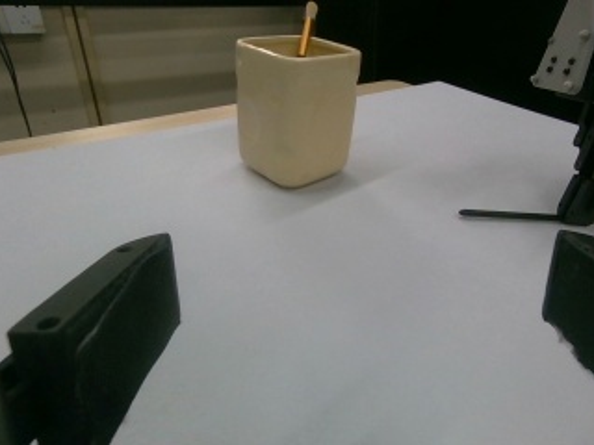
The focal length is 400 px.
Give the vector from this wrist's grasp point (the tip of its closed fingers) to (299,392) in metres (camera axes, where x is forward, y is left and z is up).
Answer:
(0.077, 0.016, -0.073)

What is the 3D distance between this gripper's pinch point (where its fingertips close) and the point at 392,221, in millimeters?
213

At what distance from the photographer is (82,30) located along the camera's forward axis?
1276 mm

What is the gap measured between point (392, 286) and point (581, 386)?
0.11 meters

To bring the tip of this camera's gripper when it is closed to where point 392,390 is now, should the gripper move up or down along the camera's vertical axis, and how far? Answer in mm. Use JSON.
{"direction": "down", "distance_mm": 74}

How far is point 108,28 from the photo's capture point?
1317 mm

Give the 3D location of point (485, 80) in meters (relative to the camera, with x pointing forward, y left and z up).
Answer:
(1.104, -0.534, 0.403)

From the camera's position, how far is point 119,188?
0.34 metres

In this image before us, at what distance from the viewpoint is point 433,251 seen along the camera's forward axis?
11.26 inches

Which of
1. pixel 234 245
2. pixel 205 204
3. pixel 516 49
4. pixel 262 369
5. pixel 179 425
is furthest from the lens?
pixel 516 49

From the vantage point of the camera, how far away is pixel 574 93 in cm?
27.1

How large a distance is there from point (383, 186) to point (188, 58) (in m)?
1.37

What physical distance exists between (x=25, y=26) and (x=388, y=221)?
1.32 meters

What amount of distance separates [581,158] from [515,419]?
237 millimetres

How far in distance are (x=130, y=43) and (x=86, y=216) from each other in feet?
4.23

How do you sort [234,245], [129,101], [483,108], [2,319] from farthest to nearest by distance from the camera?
[129,101] > [483,108] > [234,245] > [2,319]

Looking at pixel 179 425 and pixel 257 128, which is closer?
pixel 179 425

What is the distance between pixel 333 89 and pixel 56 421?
0.29 meters

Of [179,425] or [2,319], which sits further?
[2,319]

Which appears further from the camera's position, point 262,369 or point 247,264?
point 247,264

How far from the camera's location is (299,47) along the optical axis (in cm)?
35.5

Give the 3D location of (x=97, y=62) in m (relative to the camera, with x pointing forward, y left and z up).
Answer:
(1.340, 0.648, 0.524)

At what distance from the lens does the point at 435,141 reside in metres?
0.46

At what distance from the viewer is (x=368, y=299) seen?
242mm

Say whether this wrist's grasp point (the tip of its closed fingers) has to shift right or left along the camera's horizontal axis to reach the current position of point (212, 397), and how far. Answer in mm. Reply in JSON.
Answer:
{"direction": "left", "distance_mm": 56}

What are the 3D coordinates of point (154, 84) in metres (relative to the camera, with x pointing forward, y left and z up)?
(1.486, 0.514, 0.503)

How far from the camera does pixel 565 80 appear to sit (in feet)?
0.91
